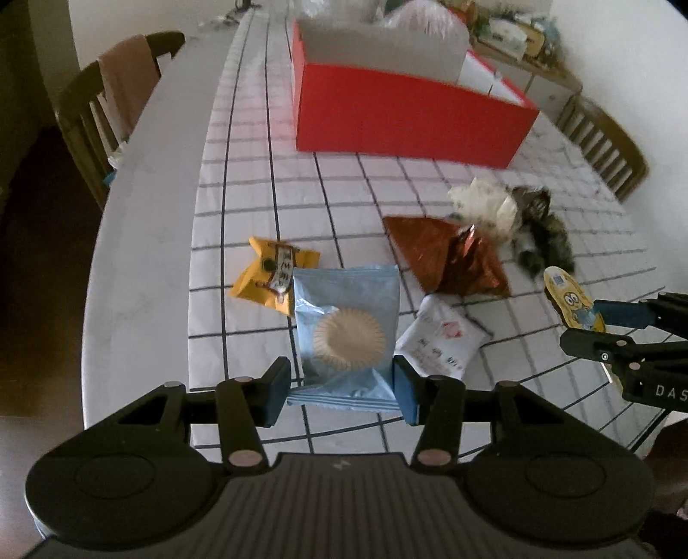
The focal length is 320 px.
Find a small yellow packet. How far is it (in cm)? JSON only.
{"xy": [275, 275], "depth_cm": 21.6}
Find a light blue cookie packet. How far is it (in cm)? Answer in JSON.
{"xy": [346, 331], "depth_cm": 14.6}
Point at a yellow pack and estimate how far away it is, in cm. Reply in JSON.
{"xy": [572, 301], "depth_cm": 18.6}
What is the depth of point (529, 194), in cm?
30.2
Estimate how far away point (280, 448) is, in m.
0.179
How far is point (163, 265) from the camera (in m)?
0.232
